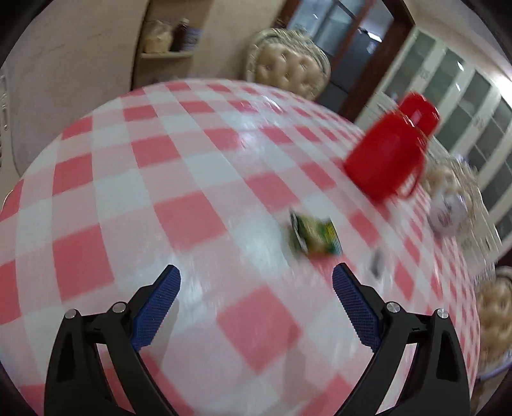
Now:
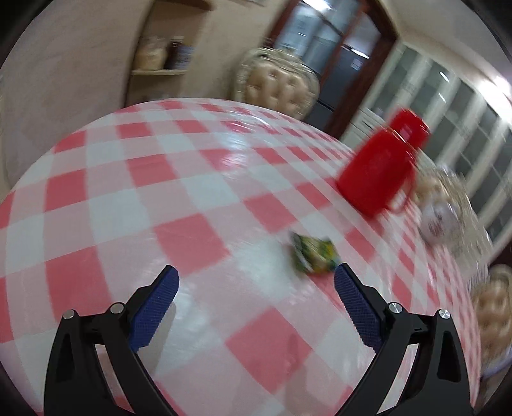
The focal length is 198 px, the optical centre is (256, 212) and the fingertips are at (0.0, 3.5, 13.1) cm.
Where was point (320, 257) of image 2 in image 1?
[319, 240]
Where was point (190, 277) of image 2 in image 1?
[188, 254]
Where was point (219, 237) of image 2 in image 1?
[218, 214]
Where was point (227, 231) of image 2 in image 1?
[226, 208]
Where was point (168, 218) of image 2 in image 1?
[169, 195]
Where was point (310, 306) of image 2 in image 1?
[305, 288]
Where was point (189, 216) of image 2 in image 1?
[190, 193]
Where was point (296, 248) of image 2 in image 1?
[295, 228]
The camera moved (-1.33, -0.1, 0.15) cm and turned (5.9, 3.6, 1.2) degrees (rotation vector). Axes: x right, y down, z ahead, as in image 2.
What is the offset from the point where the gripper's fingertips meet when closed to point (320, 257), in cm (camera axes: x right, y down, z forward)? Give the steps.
Match in image 1: (319, 240)
Lens distortion: too large to triangulate
Estimated depth ≈ 18.9 cm
Right of the camera ≈ 6.5 cm
Down from the camera ≈ 4.6 cm
From the fingertips = (right, down, depth) - fingertips = (6.5, 4.6, 18.9) - (0.0, 3.5, 13.1) = (6.5, 1.1, 5.8) cm
Between the fingers? no
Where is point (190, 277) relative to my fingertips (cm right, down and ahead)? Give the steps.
Match in image 1: (188, 254)
Lens distortion: small
With the camera's turn undone = (188, 254) rotated by (-5.9, -3.6, -1.2) degrees = (173, 279)
Disparity in x = 173 - 190 = -17 px
Pixels from centre = 173 - 256 = -83 px
Depth = (focal length × move right - pixels from centre × move ahead) / disparity = (198 × (-1.33) - (-83) × 0.15) / (-17) = (-263.34 - (-12.45)) / (-17) = -250.89 / (-17) = 14.8 cm
Right of the camera ≈ -5.4 cm
Down from the camera ≈ 5.3 cm
From the fingertips = (right, down, depth) - fingertips = (-5.4, 5.3, 14.8) - (0.0, 3.5, 13.1) = (-5.4, 1.8, 1.7) cm
Between the fingers? no
